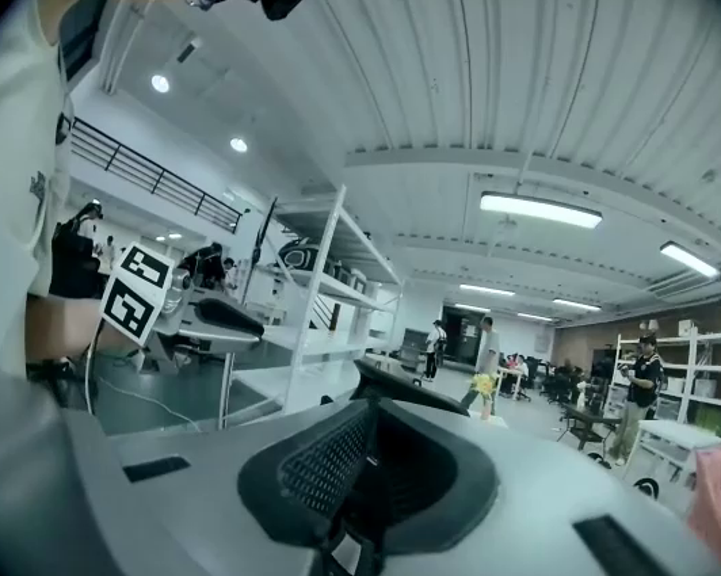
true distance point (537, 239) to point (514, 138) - 183 centimetres
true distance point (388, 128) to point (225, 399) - 252 centimetres
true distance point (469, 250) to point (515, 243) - 76 centimetres
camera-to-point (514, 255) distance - 285 centimetres
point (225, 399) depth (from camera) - 117 centimetres
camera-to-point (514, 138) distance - 123 centimetres
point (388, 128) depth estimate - 159 centimetres
